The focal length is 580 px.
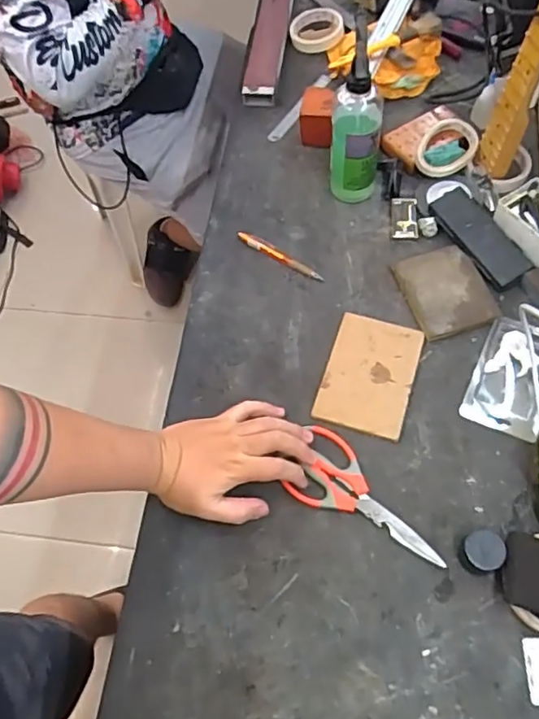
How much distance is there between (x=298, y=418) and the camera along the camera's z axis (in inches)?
27.01

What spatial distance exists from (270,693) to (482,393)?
0.388 meters

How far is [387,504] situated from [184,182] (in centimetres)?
87.8

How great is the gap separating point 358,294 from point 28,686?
1.934 feet

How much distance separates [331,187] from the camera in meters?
0.832

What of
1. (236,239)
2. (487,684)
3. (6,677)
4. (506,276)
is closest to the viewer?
(487,684)

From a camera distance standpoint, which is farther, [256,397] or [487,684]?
[256,397]

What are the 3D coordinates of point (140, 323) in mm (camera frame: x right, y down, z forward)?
(-375, -107, 1706)

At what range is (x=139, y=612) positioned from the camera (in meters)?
0.618

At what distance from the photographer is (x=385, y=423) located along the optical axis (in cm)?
67.2

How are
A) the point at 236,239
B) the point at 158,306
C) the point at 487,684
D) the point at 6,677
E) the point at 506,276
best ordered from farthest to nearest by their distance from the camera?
1. the point at 158,306
2. the point at 236,239
3. the point at 506,276
4. the point at 6,677
5. the point at 487,684

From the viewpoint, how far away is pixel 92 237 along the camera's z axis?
192.1 centimetres

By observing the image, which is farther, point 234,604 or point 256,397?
point 256,397

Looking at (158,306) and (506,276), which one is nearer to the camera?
(506,276)

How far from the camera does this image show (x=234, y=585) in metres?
0.616

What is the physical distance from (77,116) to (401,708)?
3.897 ft

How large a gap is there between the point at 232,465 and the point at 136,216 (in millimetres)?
1178

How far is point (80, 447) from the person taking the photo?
1.741 feet

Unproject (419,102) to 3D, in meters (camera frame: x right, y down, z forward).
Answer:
(0.243, -0.417, 0.913)

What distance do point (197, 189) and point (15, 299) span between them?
0.829 metres

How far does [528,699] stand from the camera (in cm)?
54.9

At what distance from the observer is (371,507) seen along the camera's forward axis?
630 mm

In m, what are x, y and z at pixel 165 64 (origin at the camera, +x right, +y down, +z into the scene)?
(-0.217, -0.616, 1.187)
